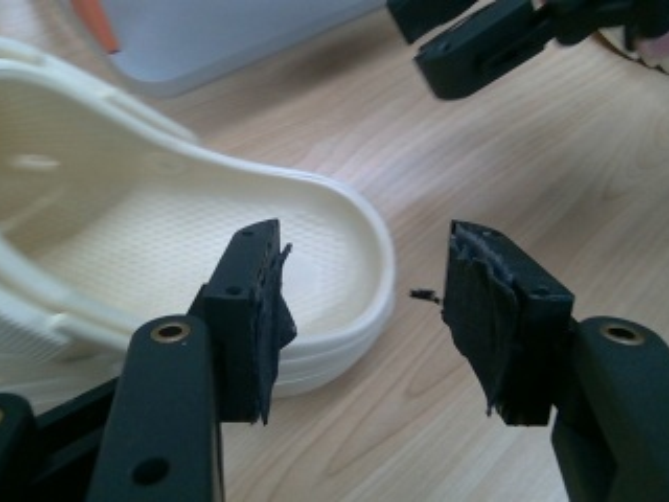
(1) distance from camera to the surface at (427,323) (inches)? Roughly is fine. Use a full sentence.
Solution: Along the camera's viewing axis, the surface at (427,323) is 9 inches out.
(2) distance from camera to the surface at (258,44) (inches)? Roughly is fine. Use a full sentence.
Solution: Along the camera's viewing axis, the surface at (258,44) is 11 inches out.
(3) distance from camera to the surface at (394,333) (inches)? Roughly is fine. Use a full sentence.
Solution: Along the camera's viewing axis, the surface at (394,333) is 9 inches out.
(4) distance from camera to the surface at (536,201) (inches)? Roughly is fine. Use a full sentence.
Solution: Along the camera's viewing axis, the surface at (536,201) is 11 inches out.
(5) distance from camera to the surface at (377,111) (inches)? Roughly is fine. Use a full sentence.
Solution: Along the camera's viewing axis, the surface at (377,111) is 11 inches out.
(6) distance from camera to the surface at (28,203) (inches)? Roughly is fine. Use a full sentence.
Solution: Along the camera's viewing axis, the surface at (28,203) is 6 inches out.
